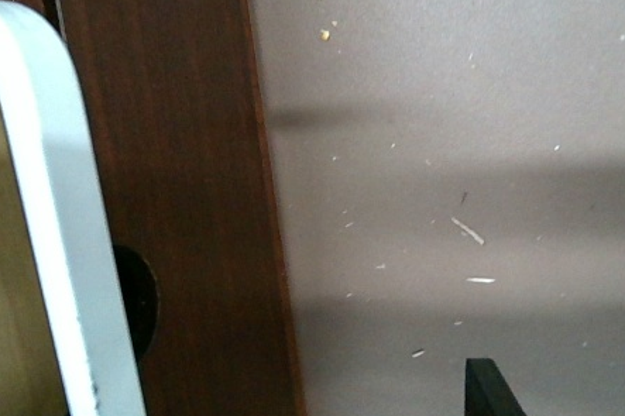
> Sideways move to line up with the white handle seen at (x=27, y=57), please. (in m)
left 0.046
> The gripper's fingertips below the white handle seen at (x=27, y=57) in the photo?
yes
